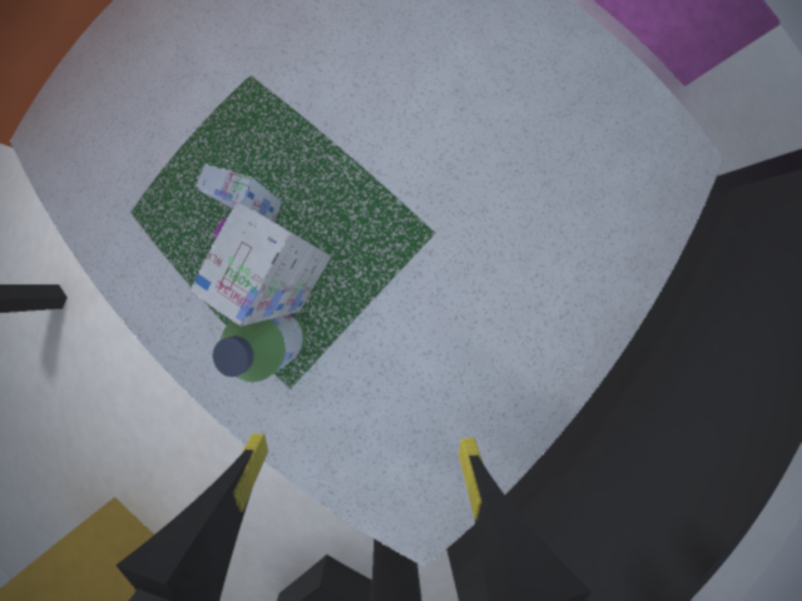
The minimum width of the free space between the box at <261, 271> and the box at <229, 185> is 3 cm.
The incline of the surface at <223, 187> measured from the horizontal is 0 degrees.
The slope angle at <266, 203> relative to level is 90 degrees.
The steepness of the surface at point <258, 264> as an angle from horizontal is 0 degrees.
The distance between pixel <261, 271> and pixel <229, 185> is 12 cm.
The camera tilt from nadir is 3 degrees.
